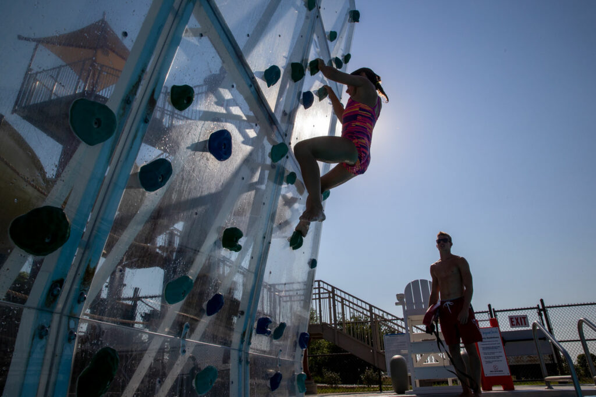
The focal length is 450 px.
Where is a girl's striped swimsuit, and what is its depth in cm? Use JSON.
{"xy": [359, 132], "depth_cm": 288.3}
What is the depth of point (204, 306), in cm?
204.2
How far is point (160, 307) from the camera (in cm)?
173.8
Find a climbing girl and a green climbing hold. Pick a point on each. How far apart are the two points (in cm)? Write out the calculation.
Climbing girl: at (341, 145), depth ≈ 266.5 cm
Green climbing hold: at (41, 230), depth ≈ 133.4 cm
Difference across the image ≈ 110.7 cm
Depth difference = 266.5 − 133.4 = 133.1 cm
Total distance = √(difference across the image² + depth difference²) = √(110.7² + 133.1²) = 173.1 cm
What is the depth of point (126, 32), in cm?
155.2
